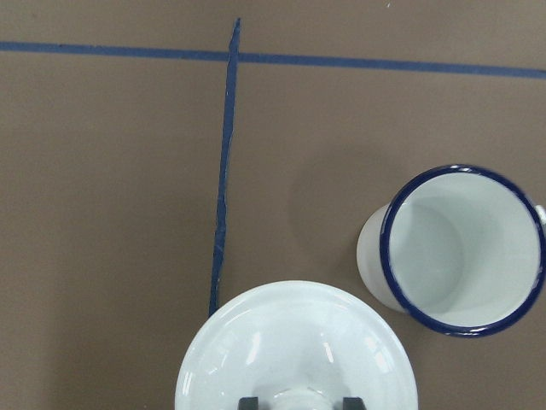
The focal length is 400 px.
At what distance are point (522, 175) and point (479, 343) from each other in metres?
0.153

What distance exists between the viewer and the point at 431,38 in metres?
0.371

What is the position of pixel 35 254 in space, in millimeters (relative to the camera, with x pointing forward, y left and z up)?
(337, 203, -41)

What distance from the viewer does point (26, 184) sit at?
0.345 metres

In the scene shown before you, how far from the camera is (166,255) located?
0.338 m

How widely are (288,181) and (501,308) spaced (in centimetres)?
18.6

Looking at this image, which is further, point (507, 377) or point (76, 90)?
point (76, 90)

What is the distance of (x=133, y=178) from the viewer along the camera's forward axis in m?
0.348

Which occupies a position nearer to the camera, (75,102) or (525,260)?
(525,260)

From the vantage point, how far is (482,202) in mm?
281

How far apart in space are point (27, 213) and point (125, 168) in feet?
0.301

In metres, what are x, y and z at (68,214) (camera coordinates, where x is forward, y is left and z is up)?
(0.342, 0.176, -0.007)

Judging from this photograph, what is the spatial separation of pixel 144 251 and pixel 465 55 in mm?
341

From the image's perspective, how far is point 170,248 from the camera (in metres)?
0.339

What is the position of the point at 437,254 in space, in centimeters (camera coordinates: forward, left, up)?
(33.4, -13.8, -4.0)

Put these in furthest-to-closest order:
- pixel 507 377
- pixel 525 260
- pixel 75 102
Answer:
pixel 75 102
pixel 507 377
pixel 525 260

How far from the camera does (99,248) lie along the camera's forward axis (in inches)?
13.31

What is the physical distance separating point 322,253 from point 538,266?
15.6cm

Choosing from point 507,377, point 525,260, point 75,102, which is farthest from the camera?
point 75,102

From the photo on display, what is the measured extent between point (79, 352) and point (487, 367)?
0.338 metres

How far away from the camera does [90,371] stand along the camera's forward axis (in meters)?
0.324

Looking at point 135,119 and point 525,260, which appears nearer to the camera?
point 525,260

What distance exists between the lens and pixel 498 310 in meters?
0.254
